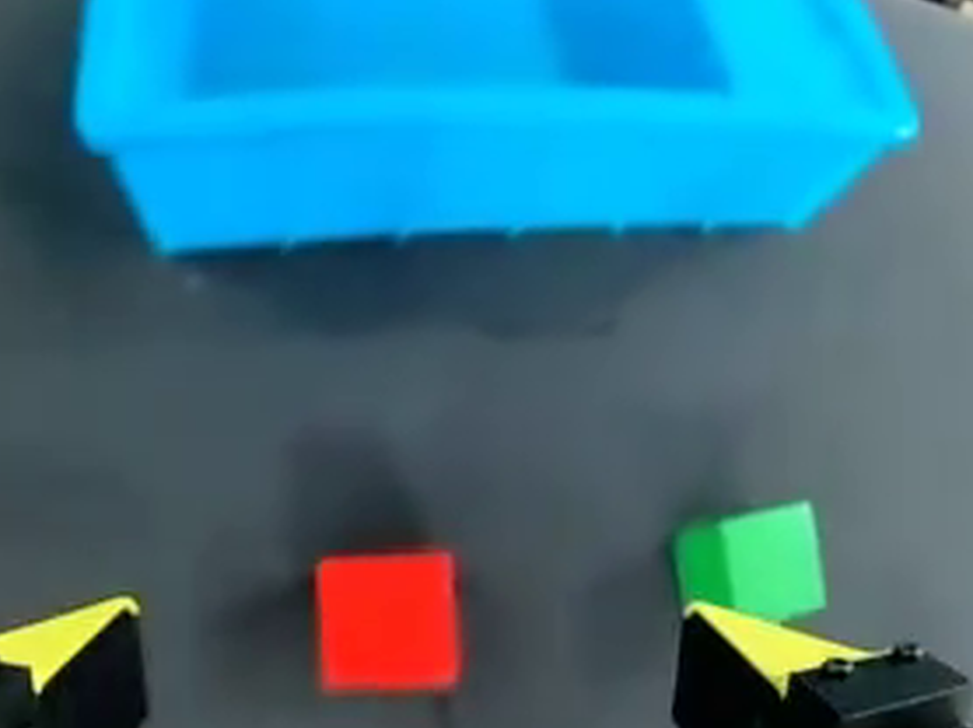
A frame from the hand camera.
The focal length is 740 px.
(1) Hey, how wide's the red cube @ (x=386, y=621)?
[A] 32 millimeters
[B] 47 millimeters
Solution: [A]
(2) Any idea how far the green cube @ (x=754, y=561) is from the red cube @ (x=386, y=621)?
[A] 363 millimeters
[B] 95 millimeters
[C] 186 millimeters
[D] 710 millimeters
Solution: [B]
